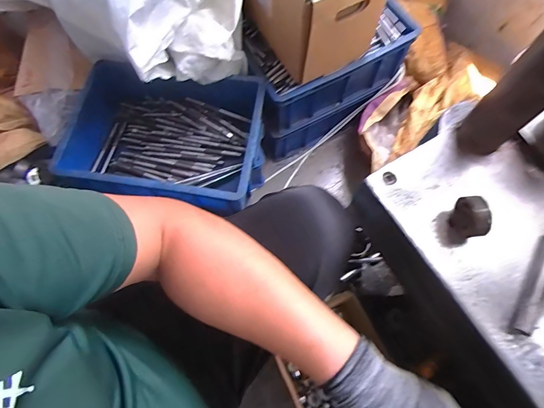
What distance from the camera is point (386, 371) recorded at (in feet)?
0.977

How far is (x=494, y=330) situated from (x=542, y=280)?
85 millimetres

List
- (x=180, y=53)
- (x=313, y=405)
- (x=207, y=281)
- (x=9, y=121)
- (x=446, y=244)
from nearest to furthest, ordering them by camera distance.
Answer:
(x=207, y=281), (x=446, y=244), (x=180, y=53), (x=313, y=405), (x=9, y=121)

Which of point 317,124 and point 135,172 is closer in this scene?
point 135,172

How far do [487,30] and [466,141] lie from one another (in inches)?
27.88

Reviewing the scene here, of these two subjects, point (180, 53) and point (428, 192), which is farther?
point (180, 53)

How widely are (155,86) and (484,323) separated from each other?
0.780 meters

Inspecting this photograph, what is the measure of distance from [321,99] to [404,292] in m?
0.490

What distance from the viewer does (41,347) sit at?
0.220m

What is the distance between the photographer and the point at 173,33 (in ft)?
1.865

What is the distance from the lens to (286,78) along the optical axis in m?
0.726

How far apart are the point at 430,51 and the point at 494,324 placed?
2.581ft

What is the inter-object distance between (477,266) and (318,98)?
52.2cm

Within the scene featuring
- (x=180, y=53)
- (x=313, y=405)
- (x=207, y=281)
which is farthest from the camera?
(x=313, y=405)

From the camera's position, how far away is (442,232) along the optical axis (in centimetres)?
43.7

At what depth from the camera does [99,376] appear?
0.863 ft

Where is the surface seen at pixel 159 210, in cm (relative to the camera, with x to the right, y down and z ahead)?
(-12.0, 0.7, 34.5)

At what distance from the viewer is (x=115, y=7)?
50.0 centimetres

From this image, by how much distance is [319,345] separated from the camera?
1.003ft

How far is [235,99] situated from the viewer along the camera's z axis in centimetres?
75.7

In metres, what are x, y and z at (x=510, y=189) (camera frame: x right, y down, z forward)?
(0.335, -0.021, 0.455)

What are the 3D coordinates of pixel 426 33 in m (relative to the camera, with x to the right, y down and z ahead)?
(0.424, -0.469, 0.889)

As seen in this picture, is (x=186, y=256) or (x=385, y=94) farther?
(x=385, y=94)
